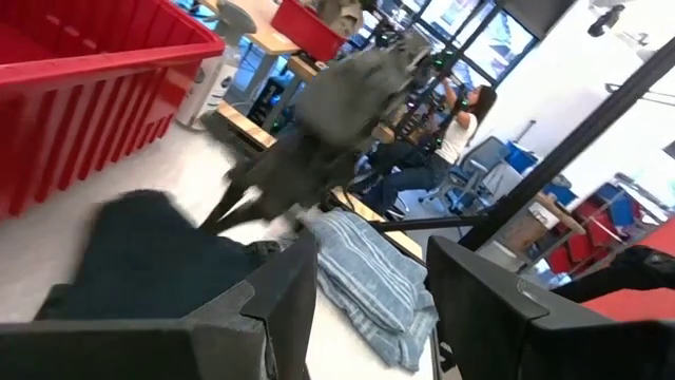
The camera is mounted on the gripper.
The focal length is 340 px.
extra depth of point x=366, y=323 over point x=45, y=158:
26.0 centimeters
camera-to-point x=510, y=346 distance:
6.2 centimeters
additional distance point x=62, y=43 beyond point x=21, y=287:
24.6 centimeters
point x=176, y=268 vs point x=168, y=154 farther:
Point x=168, y=154
line length point x=45, y=158 to point x=168, y=154:
29.3 centimeters
